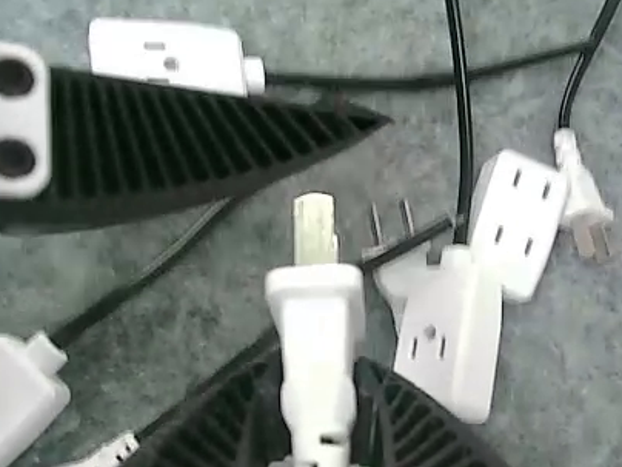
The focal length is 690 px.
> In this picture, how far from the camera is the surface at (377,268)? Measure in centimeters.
Roughly 24.9 centimeters.
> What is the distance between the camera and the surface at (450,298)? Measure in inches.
Roughly 9.1 inches.
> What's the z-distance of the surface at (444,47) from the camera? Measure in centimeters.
Roughly 27.7 centimeters.
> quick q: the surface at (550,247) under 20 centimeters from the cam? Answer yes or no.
No.
